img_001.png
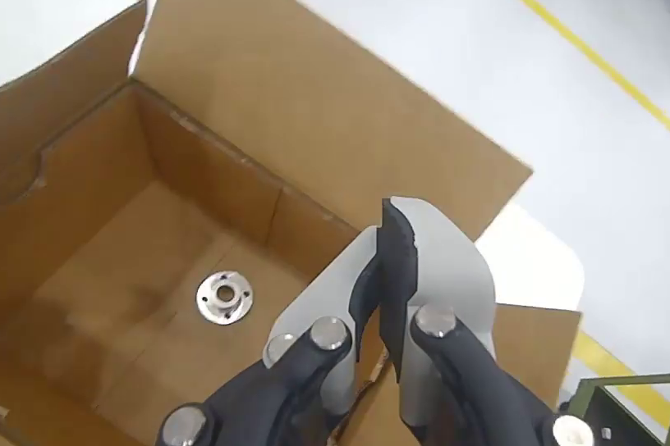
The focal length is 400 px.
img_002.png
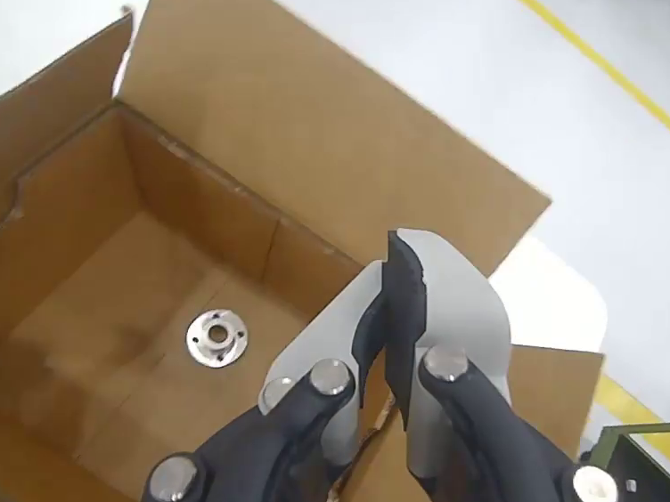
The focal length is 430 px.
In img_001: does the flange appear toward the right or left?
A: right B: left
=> B
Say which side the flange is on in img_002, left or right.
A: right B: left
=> B
